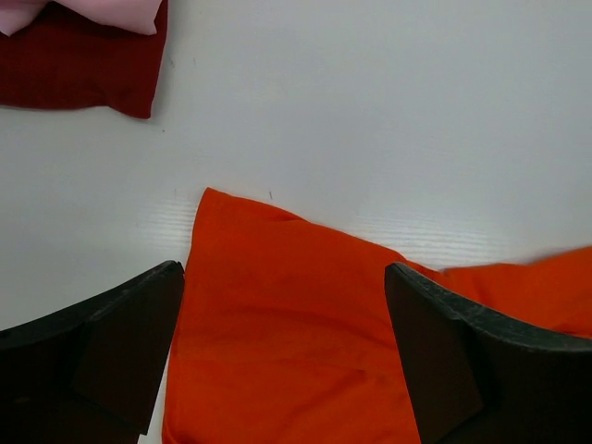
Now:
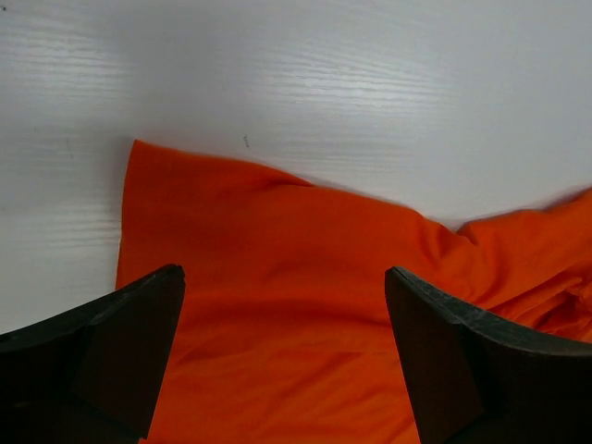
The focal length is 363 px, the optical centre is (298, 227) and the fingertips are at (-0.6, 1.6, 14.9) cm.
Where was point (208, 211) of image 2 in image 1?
[242, 235]
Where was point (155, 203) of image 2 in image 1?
[211, 229]
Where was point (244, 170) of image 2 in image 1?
[266, 210]
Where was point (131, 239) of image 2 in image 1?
[194, 255]
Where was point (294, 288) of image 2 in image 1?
[304, 302]
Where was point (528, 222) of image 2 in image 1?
[507, 271]
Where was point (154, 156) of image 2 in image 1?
[215, 198]
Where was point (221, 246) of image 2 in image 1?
[249, 262]
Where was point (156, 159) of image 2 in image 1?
[216, 200]
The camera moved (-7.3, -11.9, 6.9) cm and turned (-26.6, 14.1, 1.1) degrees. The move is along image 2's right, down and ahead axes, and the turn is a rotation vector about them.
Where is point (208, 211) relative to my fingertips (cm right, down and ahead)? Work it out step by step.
Same point in image 1: (242, 235)
Lens distortion: small
With the camera's turn undone = (242, 235) rotated by (26.6, -14.1, -1.1) degrees = (129, 50)
Parallax in y = 50 - 211 = -161 px
Pixels from centre = 50 - 227 = -177 px
Depth = (focal length × move down - pixels from centre × move ahead) / parallax = (363 × (-11.9) - (-177) × 6.9) / (-161) = (-4319.7 - (-1221.3)) / (-161) = -3098.4 / (-161) = 19.2 cm
Right of the camera = (x - centre x) × depth / focal length = (208 - 298) × 19.2 / 363 = -4.8 cm
Down from the camera = (y - centre y) × depth / focal length = (211 - 227) × 19.2 / 363 = -0.8 cm
From the fingertips = (right, down, depth) - fingertips = (-4.8, -0.8, 19.2) - (-0.6, 1.6, 14.9) = (-4.2, -2.4, 4.3) cm
If I closed now, would that point be between the fingertips? no
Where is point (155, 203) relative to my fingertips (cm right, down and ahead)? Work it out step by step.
Same point in image 1: (211, 229)
Lens distortion: small
With the camera's turn undone = (211, 229) rotated by (26.6, -14.1, -1.1) degrees = (87, 40)
Parallax in y = 40 - 203 = -163 px
Pixels from centre = 40 - 227 = -187 px
Depth = (focal length × move down - pixels from centre × move ahead) / parallax = (363 × (-11.9) - (-187) × 6.9) / (-163) = (-4319.7 - (-1290.3)) / (-163) = -3029.4 / (-163) = 18.6 cm
Right of the camera = (x - centre x) × depth / focal length = (155 - 298) × 18.6 / 363 = -7.3 cm
Down from the camera = (y - centre y) × depth / focal length = (203 - 227) × 18.6 / 363 = -1.2 cm
From the fingertips = (right, down, depth) - fingertips = (-7.3, -1.2, 18.6) - (-0.6, 1.6, 14.9) = (-6.7, -2.8, 3.7) cm
If I closed now, would that point be between the fingertips? no
